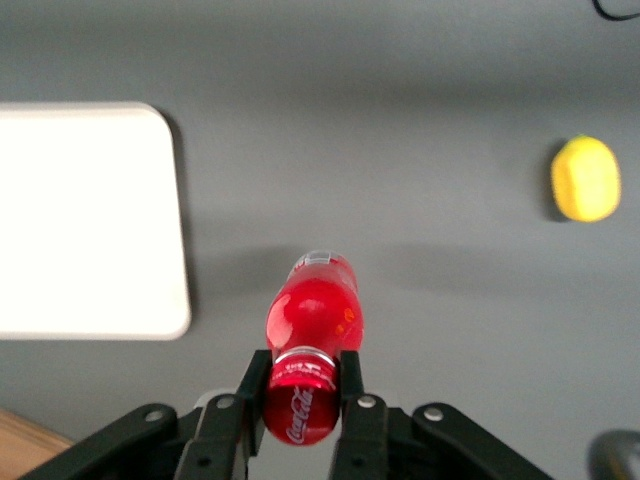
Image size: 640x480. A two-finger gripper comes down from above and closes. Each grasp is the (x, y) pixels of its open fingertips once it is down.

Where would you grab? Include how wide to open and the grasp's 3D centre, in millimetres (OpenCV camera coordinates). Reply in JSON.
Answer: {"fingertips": [[537, 201], [620, 183]], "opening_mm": 85, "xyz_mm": [264, -50, 398]}

